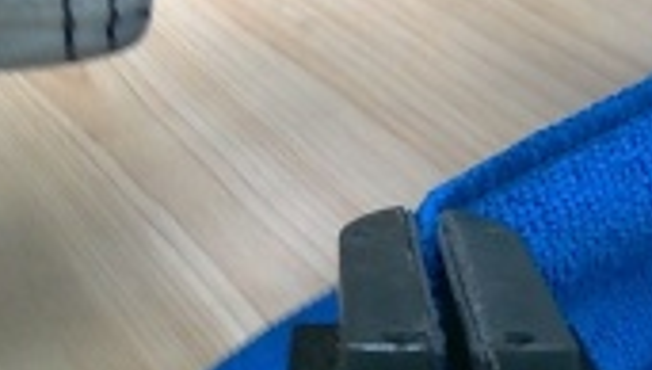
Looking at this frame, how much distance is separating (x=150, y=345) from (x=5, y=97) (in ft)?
0.371

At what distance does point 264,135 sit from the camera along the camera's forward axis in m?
0.249

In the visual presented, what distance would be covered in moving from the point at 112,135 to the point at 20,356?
0.077m

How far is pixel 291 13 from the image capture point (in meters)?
0.289

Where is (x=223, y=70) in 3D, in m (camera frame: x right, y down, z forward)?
(-0.033, -0.037, 0.271)

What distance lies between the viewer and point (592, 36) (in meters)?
0.267

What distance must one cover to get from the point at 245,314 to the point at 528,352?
0.138m

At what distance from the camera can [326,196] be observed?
0.231 m

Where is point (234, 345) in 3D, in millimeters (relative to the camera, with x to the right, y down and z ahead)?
(-22, 39, 200)

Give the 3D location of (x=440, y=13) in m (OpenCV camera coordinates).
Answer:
(0.039, -0.058, 0.282)

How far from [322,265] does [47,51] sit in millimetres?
89

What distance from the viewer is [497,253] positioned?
0.093 meters

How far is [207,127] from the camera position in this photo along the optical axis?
9.98 inches

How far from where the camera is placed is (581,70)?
25.7cm

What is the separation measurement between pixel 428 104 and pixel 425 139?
0.015m

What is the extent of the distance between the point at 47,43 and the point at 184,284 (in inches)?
3.10

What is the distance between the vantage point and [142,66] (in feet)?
0.905

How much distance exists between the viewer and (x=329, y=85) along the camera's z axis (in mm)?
262
